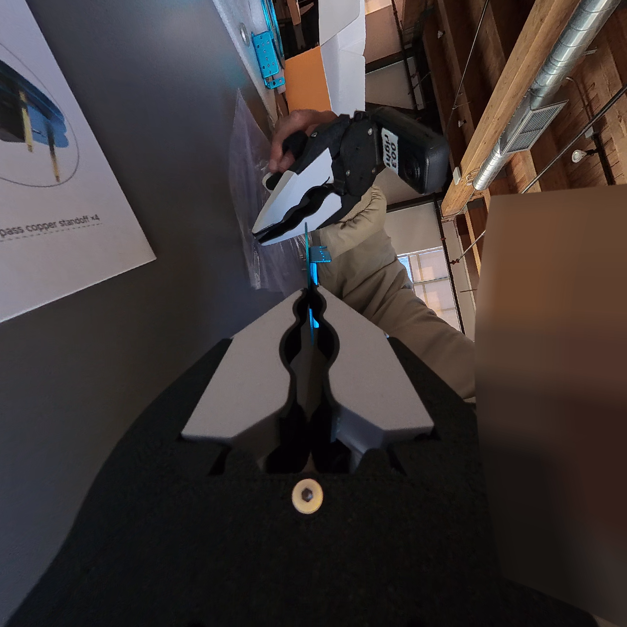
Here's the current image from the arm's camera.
Q: Estimate the true distance between the beige sleeve located at (369, 271) and the spot at pixel (476, 56).
A: ~6691 mm
Q: So how far away from us is the spot at pixel (143, 407) in this picture?
A: Roughly 112 mm from the viewpoint.
Q: What distance is the spot at pixel (277, 335) from the camera at?
A: Estimated at 97 mm.
Q: How far is the spot at pixel (62, 315) from me, looking through this camera?
A: Depth: 88 mm.
Q: The beige sleeve located at (369, 271) is how far from the camera?
A: Roughly 469 mm.
Q: Can you estimate how far the spot at pixel (73, 250) is from the spot at pixel (62, 315)?
A: They're about 24 mm apart.
Q: Give an estimate of the distance between the spot at pixel (143, 407) and the spot at pixel (277, 335).
A: roughly 69 mm
